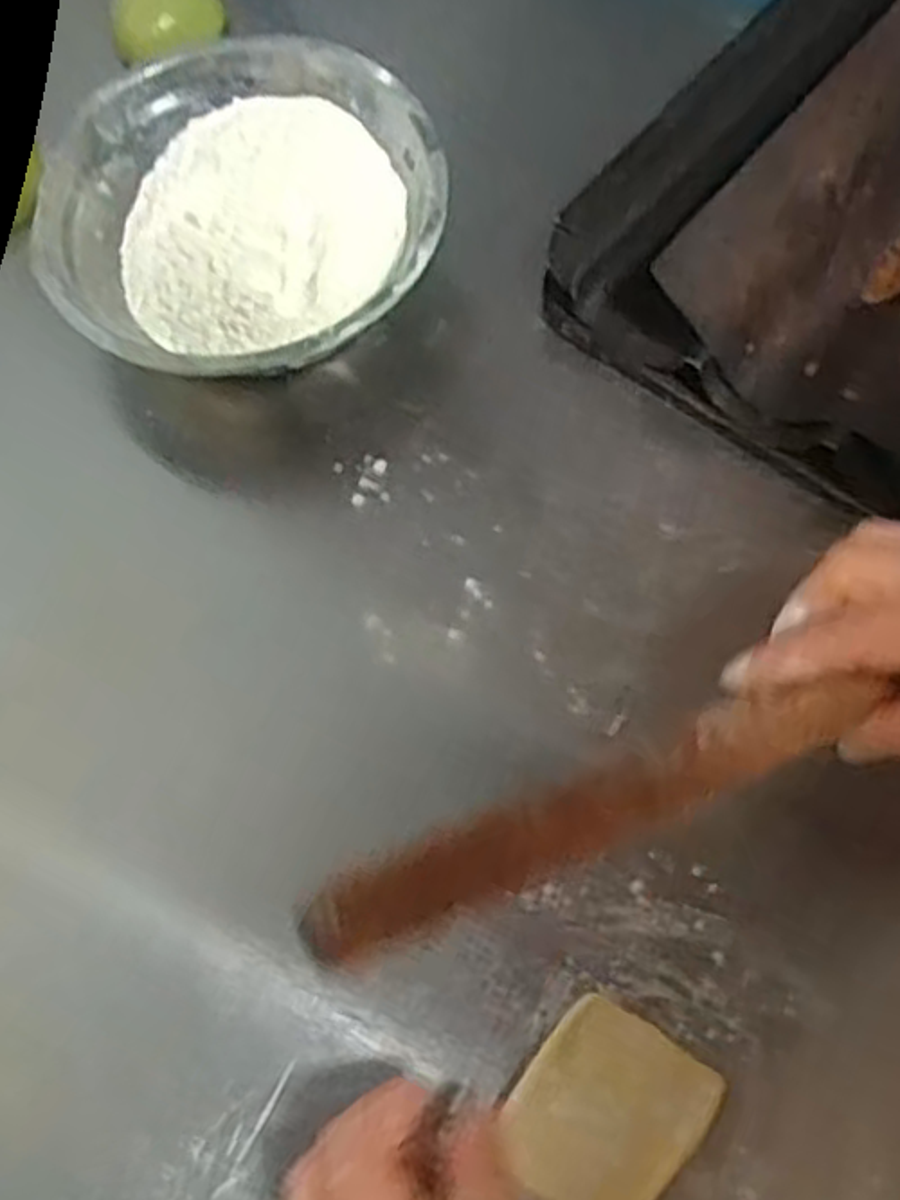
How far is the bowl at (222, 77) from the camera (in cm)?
54.0
